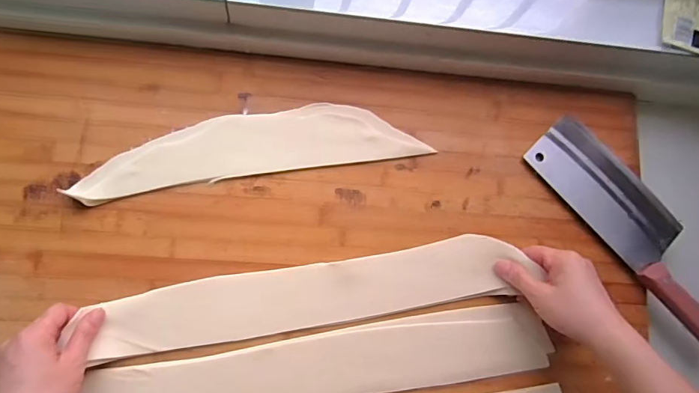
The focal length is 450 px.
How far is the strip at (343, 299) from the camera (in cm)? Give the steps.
Edge pixels: (91, 345), (542, 268)
Physical span ≈ 45.0 cm
Span in the image = √((542 − 91)² + (345 − 268)²) = 458 px
Depth = focal length × physical span / span in the image = 450 × 45.0 / 458 = 44.2 cm
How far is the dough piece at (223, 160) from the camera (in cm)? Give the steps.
Edge pixels: (58, 191), (411, 136)
Physical span ≈ 36.1 cm
Span in the image = √((411 − 58)² + (191 − 136)²) = 357 px
Depth = focal length × physical span / span in the image = 450 × 36.1 / 357 = 45.5 cm
